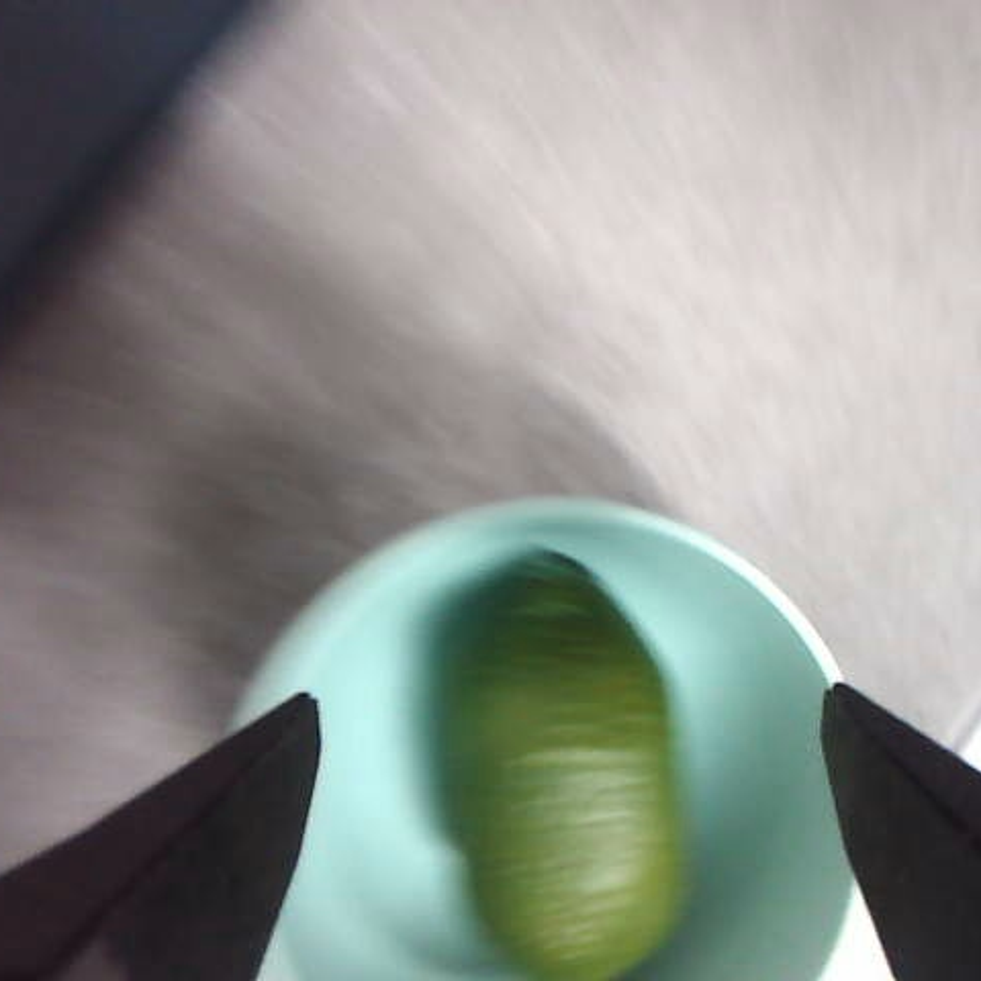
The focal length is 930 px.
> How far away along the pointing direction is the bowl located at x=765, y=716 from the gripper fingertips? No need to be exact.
6 centimeters.
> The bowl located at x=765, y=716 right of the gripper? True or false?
True.
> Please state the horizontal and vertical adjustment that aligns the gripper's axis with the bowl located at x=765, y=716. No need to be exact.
Right 4 centimeters / down 4 centimeters.
